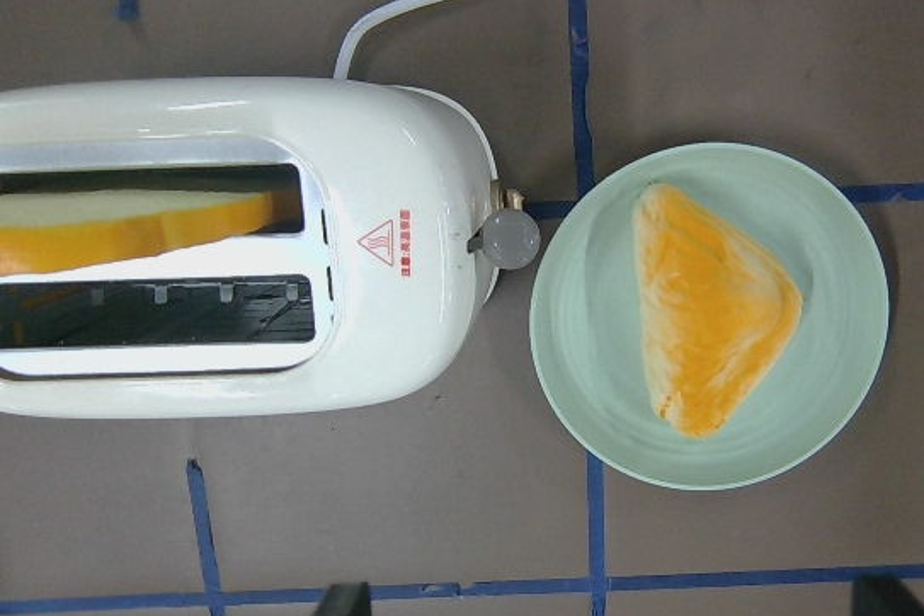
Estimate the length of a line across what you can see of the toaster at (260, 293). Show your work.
Real span ~ 12.8 cm
Endpoints: (260, 79), (260, 412)
Apparent span = 412 - 79 = 333 px
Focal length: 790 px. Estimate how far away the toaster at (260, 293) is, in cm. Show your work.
Depth = focal length * real span / apparent span = 790 * 12.8 / 333 = 30.4 cm
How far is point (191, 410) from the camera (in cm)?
31.6
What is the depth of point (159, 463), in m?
0.49
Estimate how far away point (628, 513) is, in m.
0.49
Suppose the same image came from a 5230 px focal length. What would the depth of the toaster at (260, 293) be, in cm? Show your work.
Depth = focal length * real span / apparent span = 5230 * 12.8 / 333 = 201.0 cm
